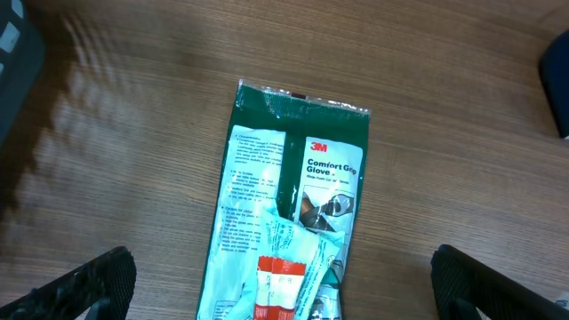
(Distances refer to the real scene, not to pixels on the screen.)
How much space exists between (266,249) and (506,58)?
36.3 centimetres

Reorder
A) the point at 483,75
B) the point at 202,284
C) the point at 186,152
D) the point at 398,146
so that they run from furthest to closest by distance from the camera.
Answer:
the point at 483,75
the point at 398,146
the point at 186,152
the point at 202,284

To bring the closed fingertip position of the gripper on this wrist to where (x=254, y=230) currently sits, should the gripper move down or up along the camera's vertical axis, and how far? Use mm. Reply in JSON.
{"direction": "down", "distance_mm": 28}

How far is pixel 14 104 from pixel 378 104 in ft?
1.13

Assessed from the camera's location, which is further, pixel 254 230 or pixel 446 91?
pixel 446 91

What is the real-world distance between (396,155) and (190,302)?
245mm

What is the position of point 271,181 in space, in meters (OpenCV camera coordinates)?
(-0.013, 0.020, 0.265)

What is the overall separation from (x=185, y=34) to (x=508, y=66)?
0.38 metres

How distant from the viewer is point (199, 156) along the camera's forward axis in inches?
10.84

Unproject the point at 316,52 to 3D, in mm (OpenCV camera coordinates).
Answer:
(33, -116, 312)

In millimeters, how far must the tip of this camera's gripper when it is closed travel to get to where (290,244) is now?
130

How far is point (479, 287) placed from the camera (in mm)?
72

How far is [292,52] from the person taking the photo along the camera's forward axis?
308 mm

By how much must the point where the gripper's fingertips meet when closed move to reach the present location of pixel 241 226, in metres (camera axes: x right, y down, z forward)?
(-0.038, 0.024, 0.160)

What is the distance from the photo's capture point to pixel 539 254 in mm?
307

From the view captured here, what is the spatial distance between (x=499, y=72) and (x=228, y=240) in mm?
362

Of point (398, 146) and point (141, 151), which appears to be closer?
point (141, 151)

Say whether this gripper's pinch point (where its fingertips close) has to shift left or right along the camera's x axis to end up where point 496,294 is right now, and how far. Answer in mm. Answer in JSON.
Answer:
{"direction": "right", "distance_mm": 51}

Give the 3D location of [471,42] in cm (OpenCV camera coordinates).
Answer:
(22.3, -14.2, 34.2)

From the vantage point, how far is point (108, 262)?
8.0 centimetres

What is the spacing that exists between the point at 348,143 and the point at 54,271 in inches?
11.22

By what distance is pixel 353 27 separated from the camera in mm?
324

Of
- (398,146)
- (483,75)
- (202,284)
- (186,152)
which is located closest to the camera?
(202,284)

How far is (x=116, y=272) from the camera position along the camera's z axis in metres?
0.08

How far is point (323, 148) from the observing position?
0.28m

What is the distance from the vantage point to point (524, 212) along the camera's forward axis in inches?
12.33
